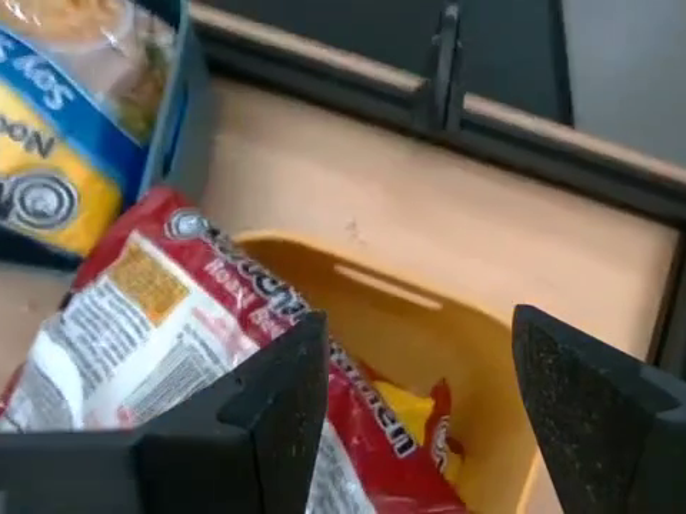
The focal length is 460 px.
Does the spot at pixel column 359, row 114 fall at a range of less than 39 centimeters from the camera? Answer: Yes
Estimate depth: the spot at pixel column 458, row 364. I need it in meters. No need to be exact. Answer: Maybe 0.24 meters.
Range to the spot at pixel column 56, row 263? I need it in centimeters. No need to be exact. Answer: The spot at pixel column 56, row 263 sits about 20 centimeters away.
